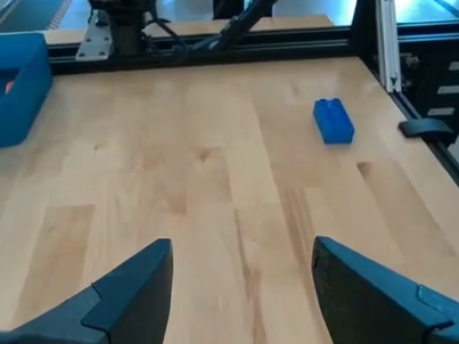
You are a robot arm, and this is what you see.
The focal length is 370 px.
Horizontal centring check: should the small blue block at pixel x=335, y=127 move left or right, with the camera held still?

Left

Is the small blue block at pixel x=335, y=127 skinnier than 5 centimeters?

Yes

